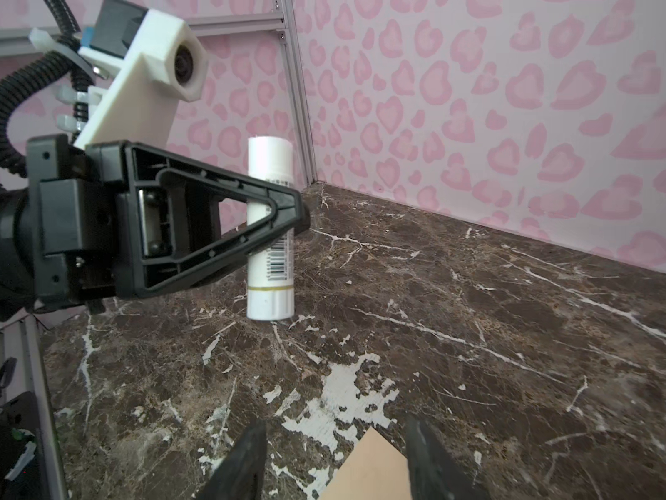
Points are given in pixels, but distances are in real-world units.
Prompt: Next, the distance between point (557, 178) and point (591, 146).
Response: 6.3 cm.

Prompt: Next, the distance between point (438, 210) and point (605, 99).
Response: 32.7 cm.

Prompt: Next, the distance between point (307, 472) and point (53, 427).
Response: 33.5 cm.

Prompt: How far is point (53, 427) from where the picture was taken?
Response: 35.4 cm.

Prompt: How far does the camera sit from point (605, 99)?
Response: 41.4 cm.

Prompt: I'd like the distance from the camera to point (438, 210).
Response: 68.0 cm.

